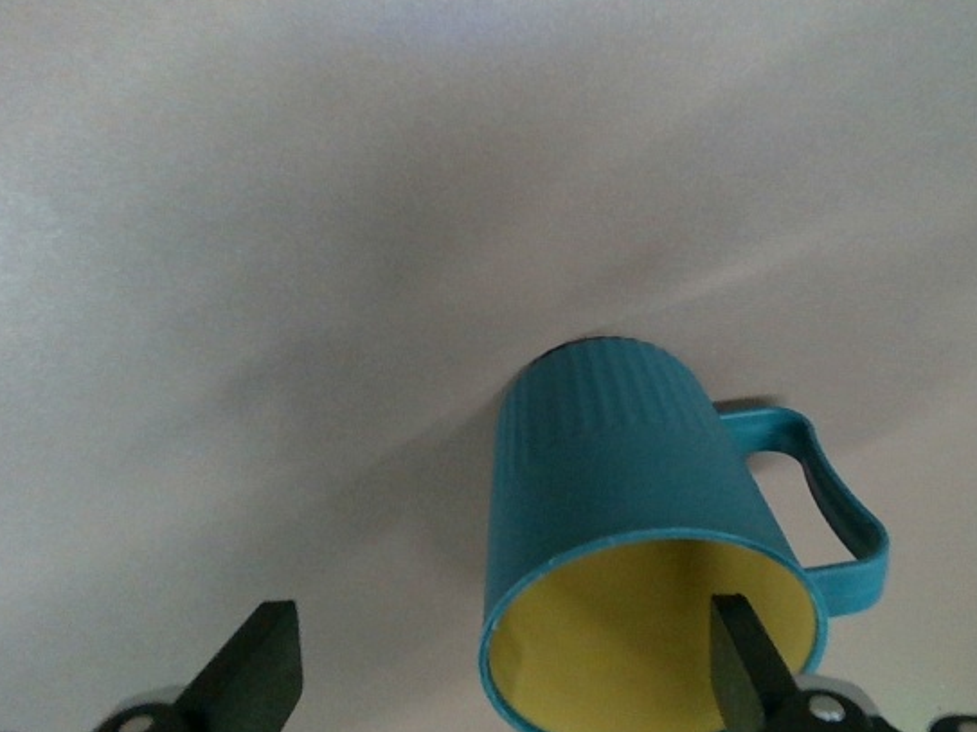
Up or down in my own frame, to aim at the cup seen at [632, 513]? -> Up.
Relative to my fingertips, how far to the side is the cup seen at [632, 513] (centimetres)? -> Right: 2.8 cm.
